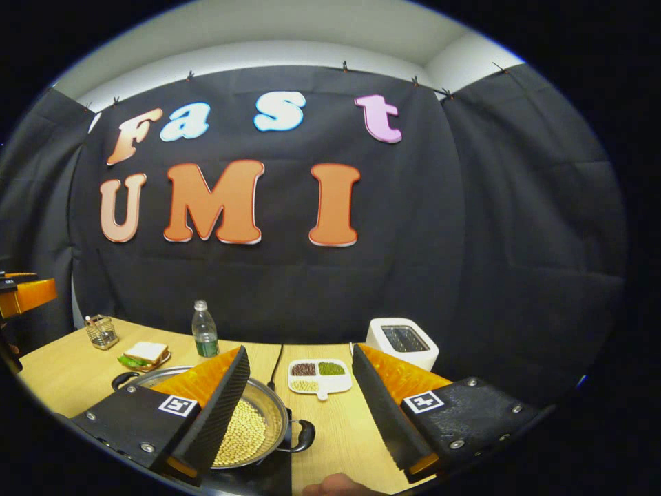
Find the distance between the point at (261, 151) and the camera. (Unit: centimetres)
63.5 centimetres
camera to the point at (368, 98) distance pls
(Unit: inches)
27.0 inches
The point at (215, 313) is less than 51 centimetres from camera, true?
no
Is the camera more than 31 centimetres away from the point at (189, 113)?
yes
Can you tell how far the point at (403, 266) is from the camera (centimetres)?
75.5 centimetres
